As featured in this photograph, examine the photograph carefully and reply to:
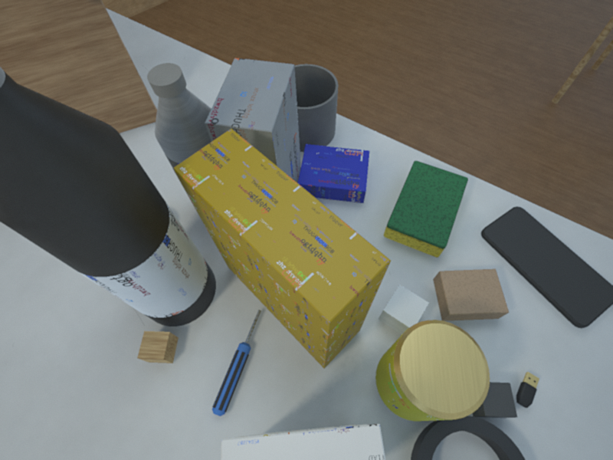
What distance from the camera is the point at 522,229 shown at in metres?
0.448

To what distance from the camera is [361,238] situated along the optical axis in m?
0.238

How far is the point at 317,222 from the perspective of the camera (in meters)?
0.244

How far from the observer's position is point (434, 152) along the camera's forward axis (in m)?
1.672

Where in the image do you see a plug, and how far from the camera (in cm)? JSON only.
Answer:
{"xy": [527, 390], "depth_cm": 35.9}

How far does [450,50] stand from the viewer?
6.643ft

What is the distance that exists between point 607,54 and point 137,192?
8.071ft

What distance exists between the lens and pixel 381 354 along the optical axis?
0.388m

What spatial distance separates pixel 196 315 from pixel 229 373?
77 millimetres

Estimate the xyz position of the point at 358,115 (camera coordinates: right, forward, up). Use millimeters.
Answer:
(265, 1799, 577)

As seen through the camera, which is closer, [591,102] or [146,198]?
[146,198]

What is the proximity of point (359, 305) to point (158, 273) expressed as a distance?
0.557ft

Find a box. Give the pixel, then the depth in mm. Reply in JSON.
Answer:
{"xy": [470, 295], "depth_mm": 389}

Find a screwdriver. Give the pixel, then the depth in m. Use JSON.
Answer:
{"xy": [233, 374], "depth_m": 0.369}

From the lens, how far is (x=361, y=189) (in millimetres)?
459

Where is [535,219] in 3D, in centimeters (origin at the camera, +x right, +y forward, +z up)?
(29.1, 45.4, 1.3)

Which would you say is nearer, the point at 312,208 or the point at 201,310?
the point at 312,208

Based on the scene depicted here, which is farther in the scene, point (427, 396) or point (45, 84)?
point (45, 84)

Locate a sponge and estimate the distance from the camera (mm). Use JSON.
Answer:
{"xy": [426, 208], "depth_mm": 440}

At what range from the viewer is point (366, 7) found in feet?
7.377

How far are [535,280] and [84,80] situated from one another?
0.616 meters
